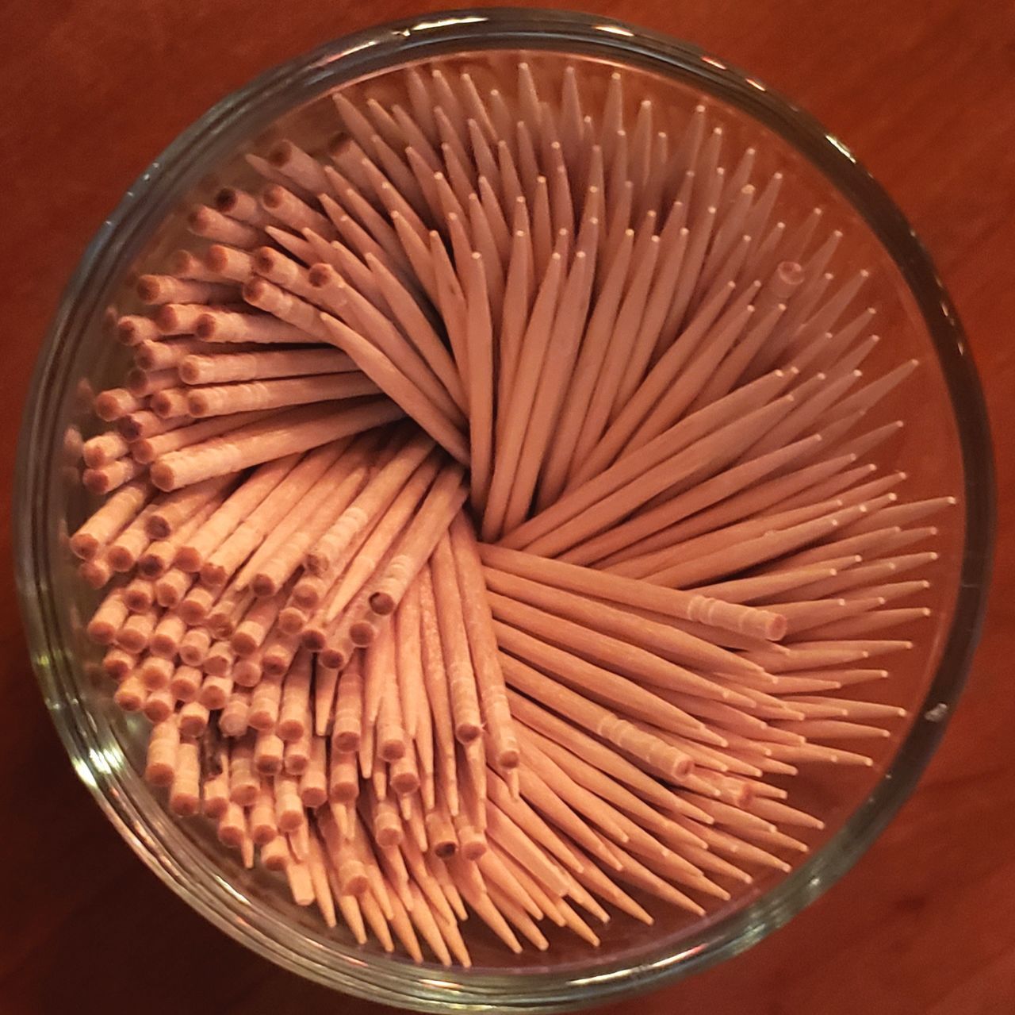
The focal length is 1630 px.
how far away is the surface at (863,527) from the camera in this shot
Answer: I'd say 12.6 cm.
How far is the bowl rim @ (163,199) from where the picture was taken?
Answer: Approximately 12.4 cm.
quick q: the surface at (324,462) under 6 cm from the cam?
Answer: Nope.
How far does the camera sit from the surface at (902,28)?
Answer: Around 14.3 cm.
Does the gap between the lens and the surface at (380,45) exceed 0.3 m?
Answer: Nope.
